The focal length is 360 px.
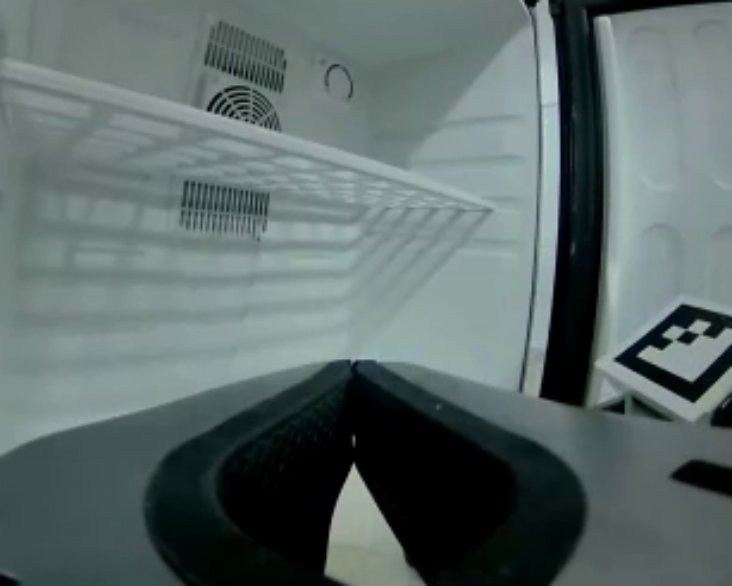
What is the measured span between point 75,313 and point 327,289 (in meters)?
0.25

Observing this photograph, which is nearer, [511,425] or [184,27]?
[511,425]

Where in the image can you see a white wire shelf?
(232, 151)

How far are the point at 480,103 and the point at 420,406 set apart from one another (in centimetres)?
32.8

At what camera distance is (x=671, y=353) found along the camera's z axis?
0.14 metres

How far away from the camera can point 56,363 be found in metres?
0.21

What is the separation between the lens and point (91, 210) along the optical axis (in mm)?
212

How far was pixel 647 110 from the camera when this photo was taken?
0.24m

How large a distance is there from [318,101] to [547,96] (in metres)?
0.23

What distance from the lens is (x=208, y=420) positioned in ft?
0.25

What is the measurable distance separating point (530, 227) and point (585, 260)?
56 millimetres

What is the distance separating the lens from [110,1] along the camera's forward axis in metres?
0.17

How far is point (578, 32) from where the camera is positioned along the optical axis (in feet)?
0.81

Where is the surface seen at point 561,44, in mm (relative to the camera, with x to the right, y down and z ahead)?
(189, -220, 258)

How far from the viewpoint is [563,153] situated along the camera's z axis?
27.8cm

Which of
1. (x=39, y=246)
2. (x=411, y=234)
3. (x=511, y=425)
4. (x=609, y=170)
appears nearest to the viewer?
(x=511, y=425)

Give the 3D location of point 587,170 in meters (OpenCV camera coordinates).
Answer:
(0.193, -0.096, 0.271)

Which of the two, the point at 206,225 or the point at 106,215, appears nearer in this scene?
the point at 106,215
